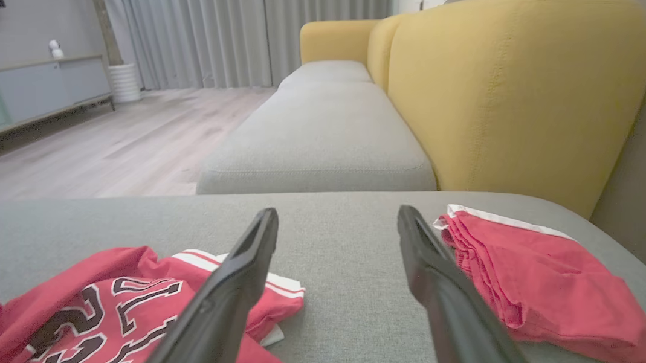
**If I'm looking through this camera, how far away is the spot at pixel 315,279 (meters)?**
Approximately 0.296 m

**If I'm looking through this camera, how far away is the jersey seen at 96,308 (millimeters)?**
Approximately 241 mm

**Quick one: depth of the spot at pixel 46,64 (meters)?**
Approximately 2.158 m

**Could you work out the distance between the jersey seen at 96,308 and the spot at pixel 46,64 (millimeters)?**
Approximately 2802 mm

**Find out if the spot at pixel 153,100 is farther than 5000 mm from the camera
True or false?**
False

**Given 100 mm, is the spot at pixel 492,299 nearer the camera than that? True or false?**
False

